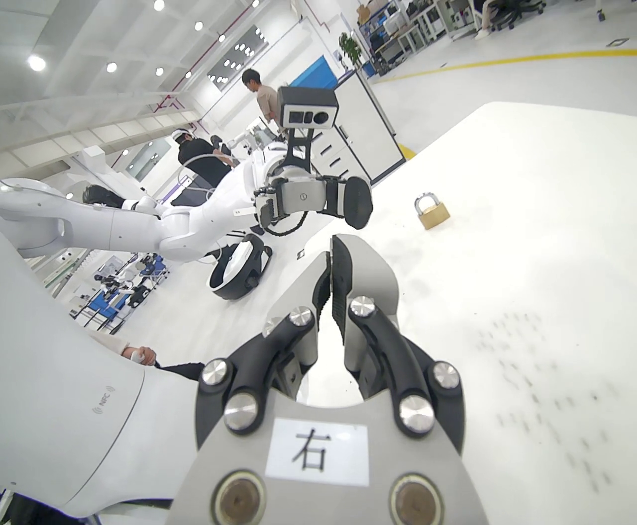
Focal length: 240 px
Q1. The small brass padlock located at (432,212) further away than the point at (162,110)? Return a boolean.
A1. false

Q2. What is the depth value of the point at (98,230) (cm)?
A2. Close to 43.1 cm.

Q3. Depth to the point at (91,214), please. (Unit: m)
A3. Estimated at 0.424 m.

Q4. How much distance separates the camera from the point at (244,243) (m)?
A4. I'd say 2.740 m.

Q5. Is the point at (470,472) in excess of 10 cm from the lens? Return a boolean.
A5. true

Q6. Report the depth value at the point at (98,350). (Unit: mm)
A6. 336 mm, roughly.

